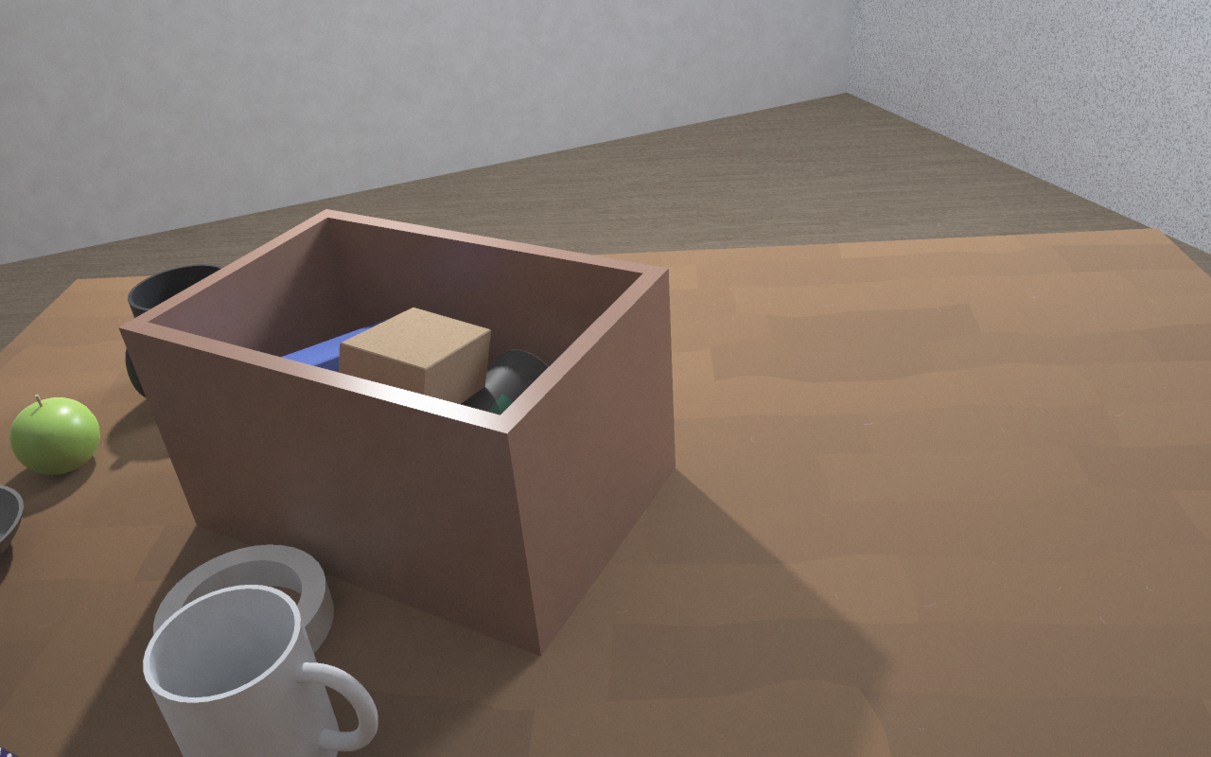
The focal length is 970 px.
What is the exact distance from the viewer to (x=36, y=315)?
3.083 meters

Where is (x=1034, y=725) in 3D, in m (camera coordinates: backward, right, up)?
(-0.530, 0.235, -0.190)

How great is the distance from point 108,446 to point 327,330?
8.56 inches

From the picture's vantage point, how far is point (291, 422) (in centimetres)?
59.0

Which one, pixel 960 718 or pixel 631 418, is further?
pixel 631 418

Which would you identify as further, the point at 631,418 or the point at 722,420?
the point at 722,420

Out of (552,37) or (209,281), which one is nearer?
(209,281)

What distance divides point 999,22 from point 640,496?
3.365 meters

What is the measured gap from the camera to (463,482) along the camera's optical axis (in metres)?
0.540

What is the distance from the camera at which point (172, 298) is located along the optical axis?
657 millimetres

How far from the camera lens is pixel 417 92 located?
3.687m

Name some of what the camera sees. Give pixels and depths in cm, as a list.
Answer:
- mug (234,656): 54.9 cm

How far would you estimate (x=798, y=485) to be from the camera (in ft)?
2.334

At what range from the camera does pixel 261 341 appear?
2.373ft

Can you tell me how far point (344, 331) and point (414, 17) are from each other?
3071 mm

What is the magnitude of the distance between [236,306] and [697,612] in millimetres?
389

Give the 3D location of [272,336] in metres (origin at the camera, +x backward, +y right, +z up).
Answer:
(-0.732, -0.252, 0.032)

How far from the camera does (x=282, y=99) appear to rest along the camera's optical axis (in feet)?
11.542
